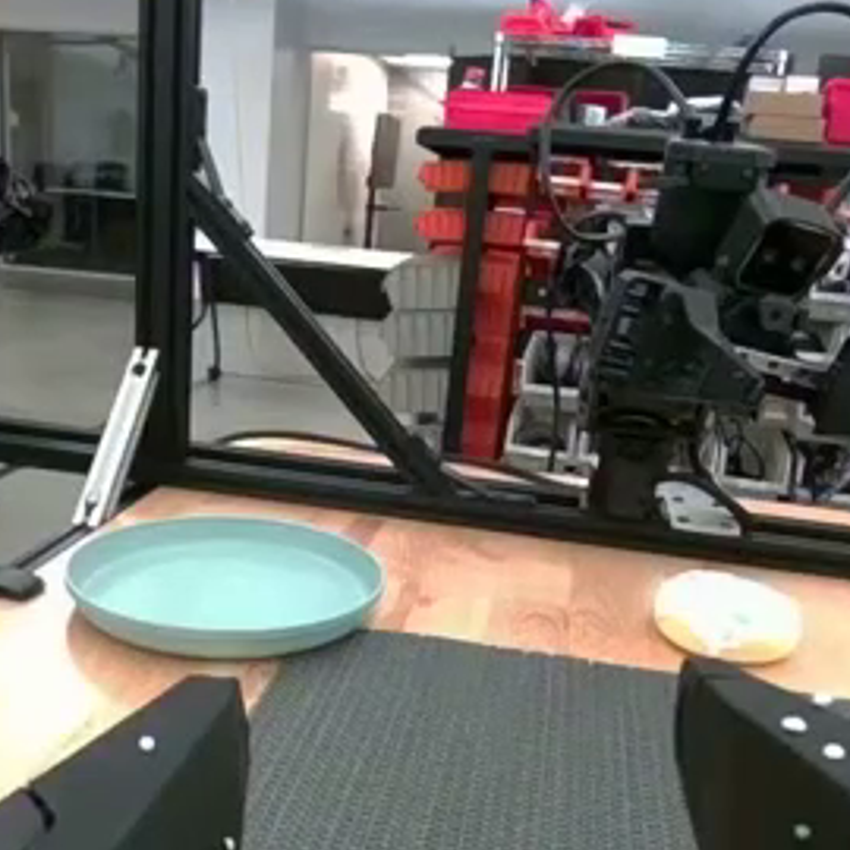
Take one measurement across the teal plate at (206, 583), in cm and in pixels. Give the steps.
Actual size ≈ 17.9 cm
Opposite edges: (70, 587), (382, 587)
Size in pixels = 382 - 70 = 312 px
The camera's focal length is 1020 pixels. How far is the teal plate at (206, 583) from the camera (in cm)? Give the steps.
Distance from the camera = focal length · actual size / size in pixels = 1020 · 17.9 / 312 = 58.5 cm
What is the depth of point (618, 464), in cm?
73.6
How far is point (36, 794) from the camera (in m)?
0.073
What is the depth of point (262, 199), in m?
5.071
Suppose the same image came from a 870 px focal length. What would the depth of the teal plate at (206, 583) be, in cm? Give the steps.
Distance from the camera = focal length · actual size / size in pixels = 870 · 17.9 / 312 = 49.9 cm
